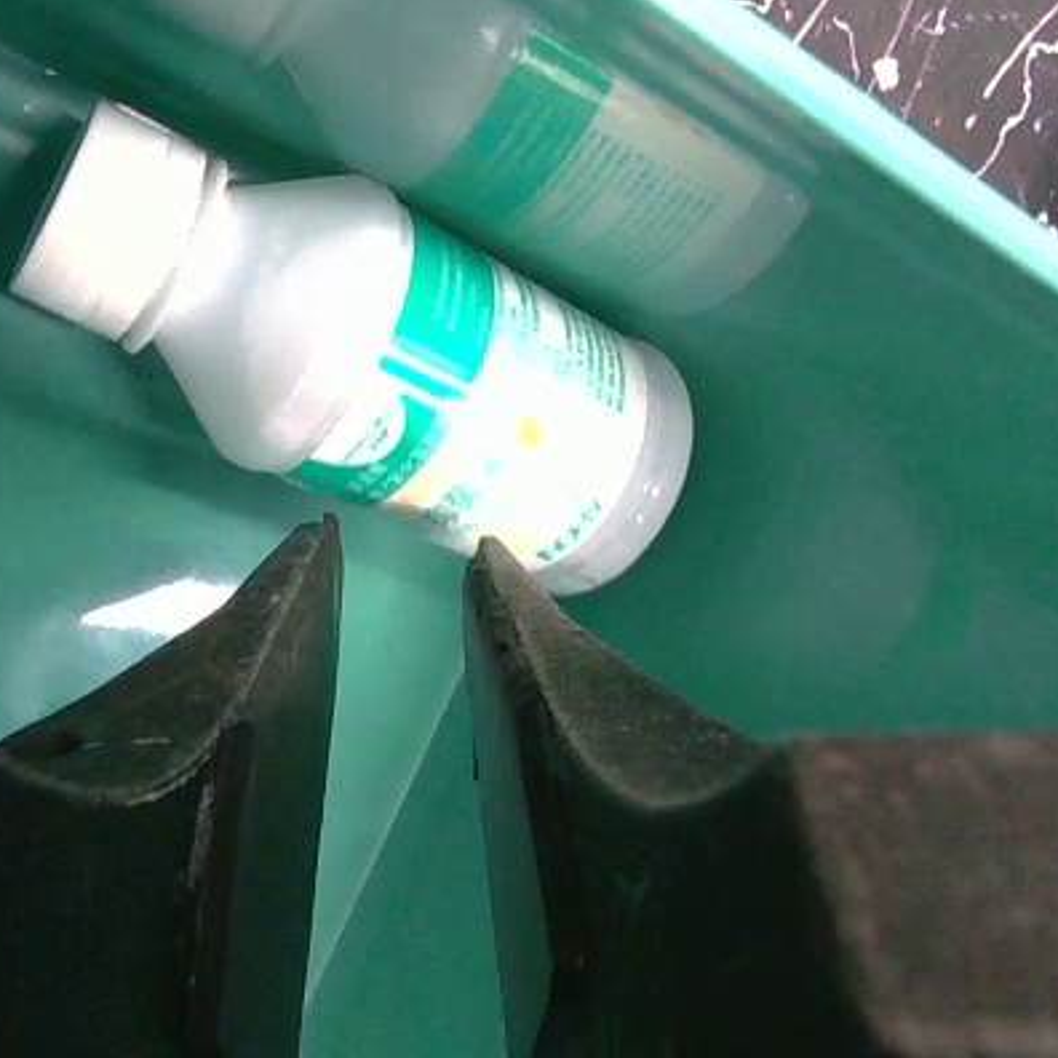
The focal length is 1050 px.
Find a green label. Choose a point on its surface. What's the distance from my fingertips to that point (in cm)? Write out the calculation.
Where the fingertips would meet: pixel (398, 557), depth ≈ 14.9 cm
Green label: pixel (372, 455), depth ≈ 14.5 cm
Forward = object depth - fingertip depth = 14.5 - 14.9 = -0.4 cm
Right of the fingertips ≈ -0.3 cm
Down from the fingertips ≈ -1.5 cm
Total distance = √(forward² + right² + down²) = √((-0.4)² + (-0.3)² + (-1.5)²) = 1.6 cm
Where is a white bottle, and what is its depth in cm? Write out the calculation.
Pixel: (356, 356)
Edges: (51, 204), (675, 496)
Apparent span = √((675 - 51)² + (496 - 204)²) = 689 px
Real span ≈ 9.7 cm
Distance from the camera = focal length × real span / apparent span = 1050 × 9.7 / 689 = 14.8 cm
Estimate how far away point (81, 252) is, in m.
0.133
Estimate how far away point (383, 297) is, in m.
0.138
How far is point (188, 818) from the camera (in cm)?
6.0
